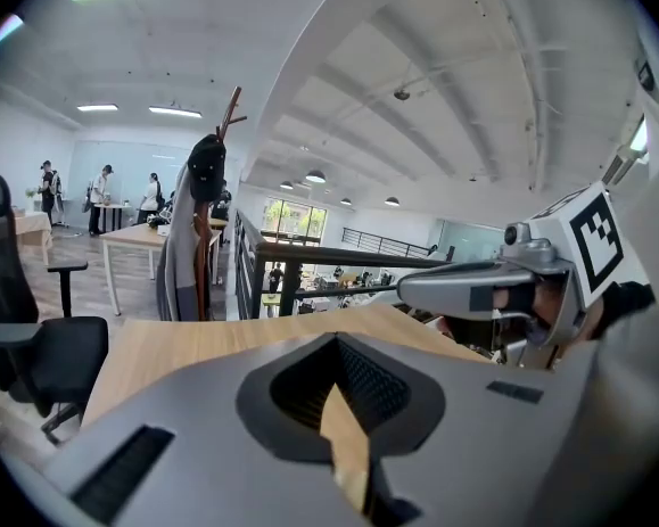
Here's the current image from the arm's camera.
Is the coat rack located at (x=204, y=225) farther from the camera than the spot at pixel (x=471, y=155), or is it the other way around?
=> the spot at pixel (x=471, y=155)
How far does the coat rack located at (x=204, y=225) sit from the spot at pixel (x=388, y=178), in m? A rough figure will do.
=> 6.8 m
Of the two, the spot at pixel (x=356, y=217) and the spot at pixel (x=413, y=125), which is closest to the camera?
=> the spot at pixel (x=413, y=125)
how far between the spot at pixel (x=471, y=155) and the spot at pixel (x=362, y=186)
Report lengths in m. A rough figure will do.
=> 4.0 m
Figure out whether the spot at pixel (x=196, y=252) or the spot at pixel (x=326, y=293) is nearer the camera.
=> the spot at pixel (x=196, y=252)
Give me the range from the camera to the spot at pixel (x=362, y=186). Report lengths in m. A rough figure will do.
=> 6.3 m
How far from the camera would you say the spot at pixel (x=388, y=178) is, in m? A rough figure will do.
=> 6.0 m
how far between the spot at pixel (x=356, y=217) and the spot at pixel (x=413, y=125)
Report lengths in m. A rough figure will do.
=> 3.9 m
